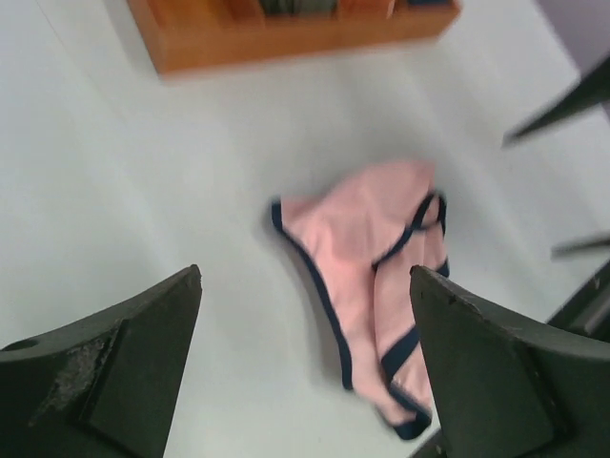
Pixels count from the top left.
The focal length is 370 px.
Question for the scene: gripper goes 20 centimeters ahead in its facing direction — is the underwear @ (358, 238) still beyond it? nope
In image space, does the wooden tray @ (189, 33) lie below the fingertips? nope
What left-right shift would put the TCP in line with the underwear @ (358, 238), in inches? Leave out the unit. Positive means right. 2
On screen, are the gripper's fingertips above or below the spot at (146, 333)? above
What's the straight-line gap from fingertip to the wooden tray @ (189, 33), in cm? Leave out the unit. 23
